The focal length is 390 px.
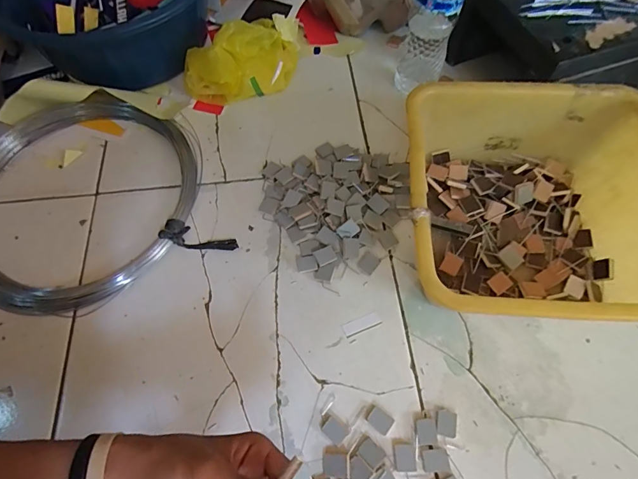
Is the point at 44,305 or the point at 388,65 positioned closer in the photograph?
the point at 44,305

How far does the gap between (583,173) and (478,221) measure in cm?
14.4

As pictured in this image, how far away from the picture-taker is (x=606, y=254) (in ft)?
1.561

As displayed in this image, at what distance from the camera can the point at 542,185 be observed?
505mm

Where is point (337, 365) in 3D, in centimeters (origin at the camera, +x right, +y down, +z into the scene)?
(1.9, 14.1, 44.9)

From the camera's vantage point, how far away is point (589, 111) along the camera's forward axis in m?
0.475

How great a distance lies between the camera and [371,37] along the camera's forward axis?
0.670 metres

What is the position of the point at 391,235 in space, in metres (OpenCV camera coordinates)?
(0.091, -0.005, 0.513)

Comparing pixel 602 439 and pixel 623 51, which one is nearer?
pixel 602 439

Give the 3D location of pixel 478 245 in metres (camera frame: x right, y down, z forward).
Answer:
(0.190, 0.007, 0.489)

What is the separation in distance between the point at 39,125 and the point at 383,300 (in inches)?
22.92

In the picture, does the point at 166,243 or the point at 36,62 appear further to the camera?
the point at 36,62

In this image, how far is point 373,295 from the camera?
0.481 meters

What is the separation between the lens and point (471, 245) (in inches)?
19.28

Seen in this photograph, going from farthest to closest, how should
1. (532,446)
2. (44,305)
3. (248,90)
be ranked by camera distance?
(248,90) → (44,305) → (532,446)

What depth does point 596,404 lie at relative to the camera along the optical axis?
17.07 inches

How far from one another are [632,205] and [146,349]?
1.866ft

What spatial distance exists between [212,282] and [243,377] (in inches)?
4.77

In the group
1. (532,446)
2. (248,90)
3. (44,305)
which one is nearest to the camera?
(532,446)

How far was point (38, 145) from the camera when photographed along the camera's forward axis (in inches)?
22.35

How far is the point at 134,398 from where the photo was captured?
0.432 m

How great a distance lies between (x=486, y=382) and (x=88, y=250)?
0.506 meters

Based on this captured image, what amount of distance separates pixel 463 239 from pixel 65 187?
0.550 metres
